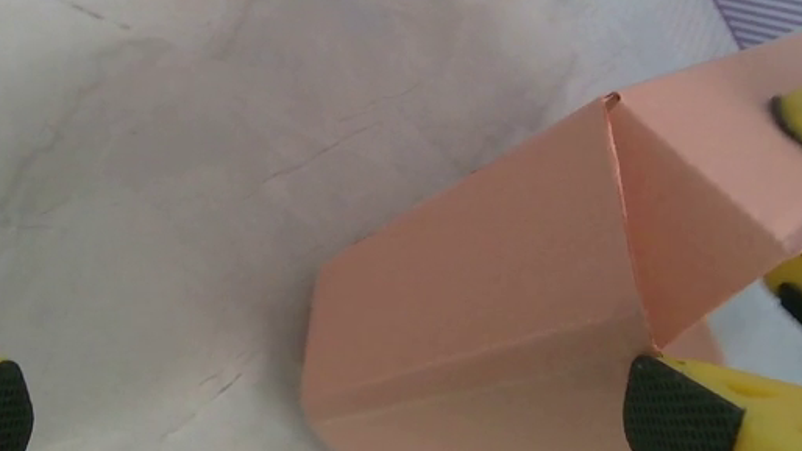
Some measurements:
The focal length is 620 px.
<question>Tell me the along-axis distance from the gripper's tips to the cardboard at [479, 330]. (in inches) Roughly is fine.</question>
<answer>1 in</answer>
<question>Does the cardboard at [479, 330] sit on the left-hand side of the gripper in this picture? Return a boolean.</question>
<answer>false</answer>
